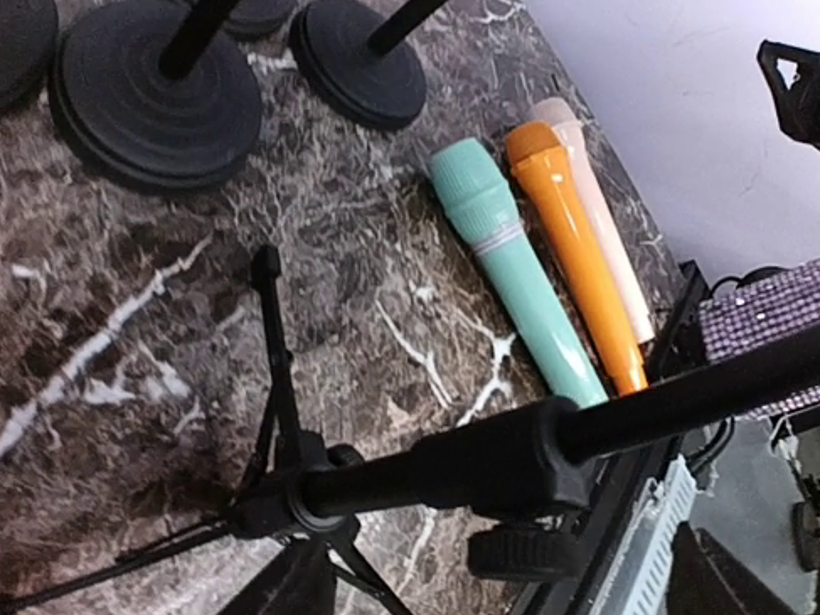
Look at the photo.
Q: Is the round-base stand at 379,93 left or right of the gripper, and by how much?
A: left by 7.3cm
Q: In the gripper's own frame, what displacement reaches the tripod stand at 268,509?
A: left by 6.8cm, down by 4.3cm, forward by 4.7cm
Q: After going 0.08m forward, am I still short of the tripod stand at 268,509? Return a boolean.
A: false
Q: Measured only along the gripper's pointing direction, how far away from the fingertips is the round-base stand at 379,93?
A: about 30.2cm
